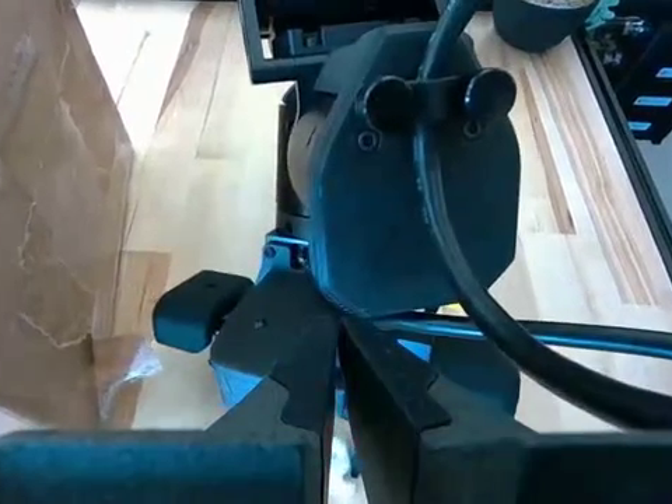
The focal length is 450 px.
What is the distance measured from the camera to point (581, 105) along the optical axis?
474 millimetres

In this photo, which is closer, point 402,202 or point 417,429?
point 417,429

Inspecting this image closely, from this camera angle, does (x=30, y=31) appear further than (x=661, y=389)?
No

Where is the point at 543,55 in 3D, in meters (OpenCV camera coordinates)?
(0.225, -0.214, 0.514)

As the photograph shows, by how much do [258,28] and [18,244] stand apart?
0.477 feet

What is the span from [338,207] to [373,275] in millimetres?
23

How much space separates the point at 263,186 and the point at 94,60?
159mm

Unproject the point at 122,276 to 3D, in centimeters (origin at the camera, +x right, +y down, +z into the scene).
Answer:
(-16.3, 1.9, 33.2)

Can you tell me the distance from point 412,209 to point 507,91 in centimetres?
4.2

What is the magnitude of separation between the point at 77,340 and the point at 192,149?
0.212 meters

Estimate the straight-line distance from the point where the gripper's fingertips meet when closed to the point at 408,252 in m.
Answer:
0.042

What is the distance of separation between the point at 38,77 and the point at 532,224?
1.203 ft

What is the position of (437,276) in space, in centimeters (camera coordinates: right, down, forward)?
(3.1, 0.8, 14.3)

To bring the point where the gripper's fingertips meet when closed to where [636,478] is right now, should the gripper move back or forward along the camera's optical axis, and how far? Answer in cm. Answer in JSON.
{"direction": "back", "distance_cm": 7.2}

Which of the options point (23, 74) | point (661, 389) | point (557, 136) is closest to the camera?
point (23, 74)

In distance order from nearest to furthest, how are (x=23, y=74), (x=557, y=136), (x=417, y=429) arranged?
(x=417, y=429) → (x=23, y=74) → (x=557, y=136)

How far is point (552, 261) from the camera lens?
372mm

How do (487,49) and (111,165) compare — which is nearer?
(111,165)

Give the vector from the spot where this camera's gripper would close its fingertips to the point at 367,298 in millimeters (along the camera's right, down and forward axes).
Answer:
(9, -6, 30)

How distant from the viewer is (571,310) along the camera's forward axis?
13.81 inches

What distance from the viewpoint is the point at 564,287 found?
14.20 inches

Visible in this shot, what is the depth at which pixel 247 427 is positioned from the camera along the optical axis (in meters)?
0.057

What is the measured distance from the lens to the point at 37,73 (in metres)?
0.230

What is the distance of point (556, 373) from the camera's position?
0.342ft

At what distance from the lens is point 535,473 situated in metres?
0.037

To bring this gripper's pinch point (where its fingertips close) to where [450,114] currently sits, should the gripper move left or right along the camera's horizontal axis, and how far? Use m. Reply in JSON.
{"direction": "right", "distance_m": 0.032}

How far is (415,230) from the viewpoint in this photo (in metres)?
0.139
